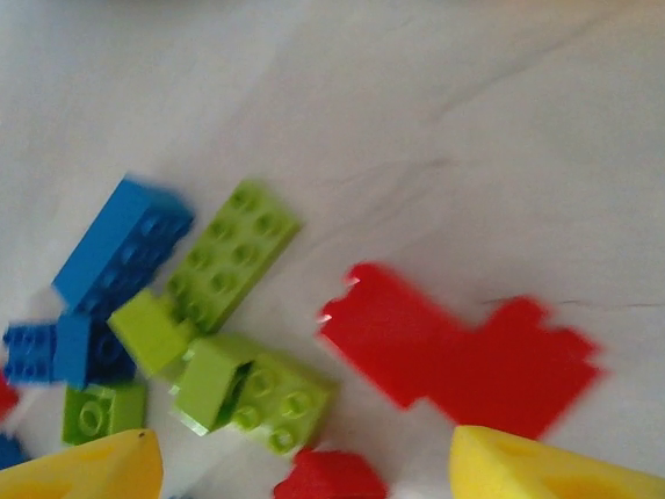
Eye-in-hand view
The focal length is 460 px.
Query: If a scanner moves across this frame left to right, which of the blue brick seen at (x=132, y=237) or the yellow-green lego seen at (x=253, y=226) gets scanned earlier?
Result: the blue brick
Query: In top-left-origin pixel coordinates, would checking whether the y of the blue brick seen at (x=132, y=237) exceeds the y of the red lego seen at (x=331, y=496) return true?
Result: no
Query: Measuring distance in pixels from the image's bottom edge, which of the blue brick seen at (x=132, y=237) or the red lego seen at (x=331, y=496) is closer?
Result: the red lego
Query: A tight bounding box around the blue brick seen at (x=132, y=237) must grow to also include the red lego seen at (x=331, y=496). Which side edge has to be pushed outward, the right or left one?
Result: right
